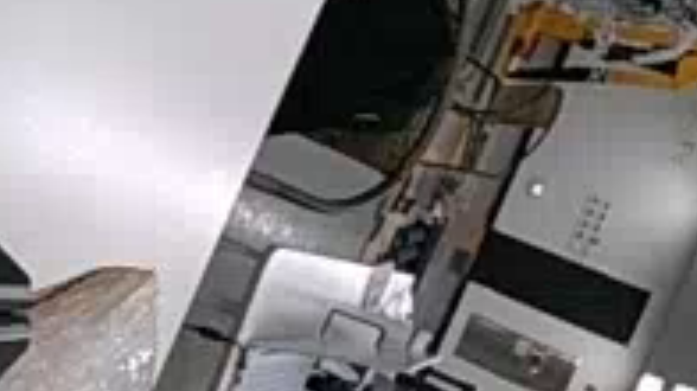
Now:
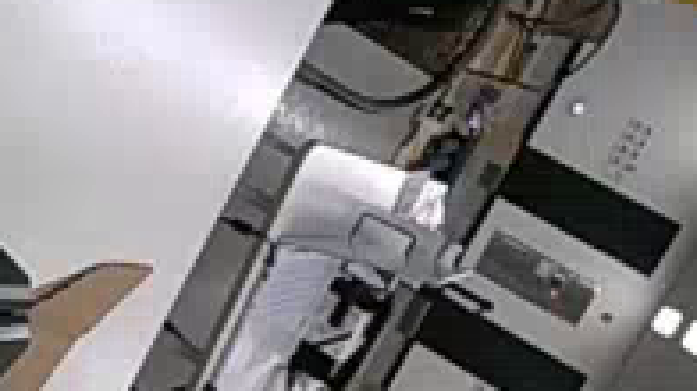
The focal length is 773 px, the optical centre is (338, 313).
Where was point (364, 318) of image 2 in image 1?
out of view
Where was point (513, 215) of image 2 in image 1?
[486, 297]
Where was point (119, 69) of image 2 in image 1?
[71, 199]
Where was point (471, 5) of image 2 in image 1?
[414, 105]
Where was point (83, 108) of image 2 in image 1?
[38, 238]
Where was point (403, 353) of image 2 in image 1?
out of view
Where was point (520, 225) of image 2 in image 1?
[494, 307]
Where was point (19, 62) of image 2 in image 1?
out of view
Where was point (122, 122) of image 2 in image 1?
[78, 247]
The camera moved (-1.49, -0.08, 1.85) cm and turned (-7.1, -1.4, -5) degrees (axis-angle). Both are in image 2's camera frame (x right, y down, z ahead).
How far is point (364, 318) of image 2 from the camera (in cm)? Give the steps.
Match in image 1: out of view, so can't triangulate
Depth ≈ 142.8 cm
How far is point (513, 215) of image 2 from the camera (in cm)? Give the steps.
Match in image 1: (486, 297)
Lens distortion: small
Corrected for the turn = (486, 297) rotated by (7.1, 1.4, 5) degrees = (512, 214)
Shift in x = 512 - 513 = -1 px, too small to triangulate
Depth ≈ 1000.1 cm
